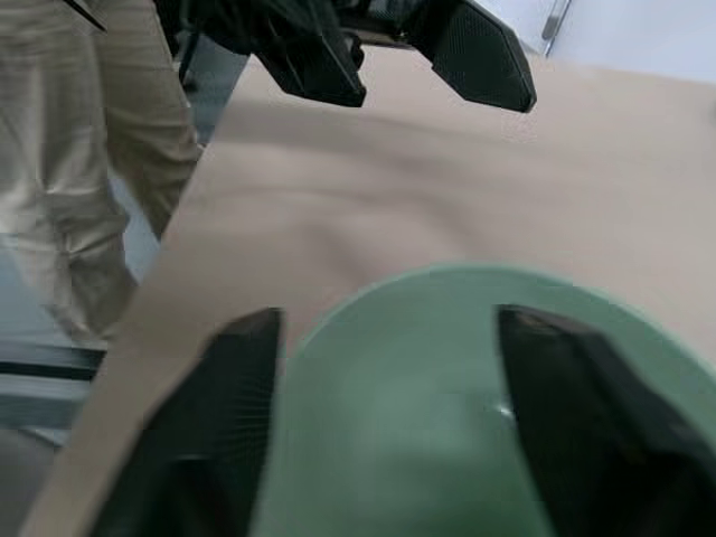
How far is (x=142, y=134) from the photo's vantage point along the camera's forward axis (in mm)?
904

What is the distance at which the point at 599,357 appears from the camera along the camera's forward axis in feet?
0.228

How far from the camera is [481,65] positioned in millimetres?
152

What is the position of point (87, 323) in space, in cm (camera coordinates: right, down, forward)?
(-55.7, 11.8, 92.3)

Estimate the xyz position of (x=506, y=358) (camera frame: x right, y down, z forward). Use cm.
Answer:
(3.4, 2.0, 9.8)

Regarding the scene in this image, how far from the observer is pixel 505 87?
0.149 metres

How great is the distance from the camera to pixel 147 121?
89.4 centimetres

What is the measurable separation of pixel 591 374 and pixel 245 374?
0.054m

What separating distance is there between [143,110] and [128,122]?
3.9cm

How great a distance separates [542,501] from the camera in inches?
3.09

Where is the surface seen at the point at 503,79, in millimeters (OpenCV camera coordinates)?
(51, -64, 148)

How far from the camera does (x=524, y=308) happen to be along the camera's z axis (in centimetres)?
9.7

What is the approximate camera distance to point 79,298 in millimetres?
894

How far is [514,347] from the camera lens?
0.093 m
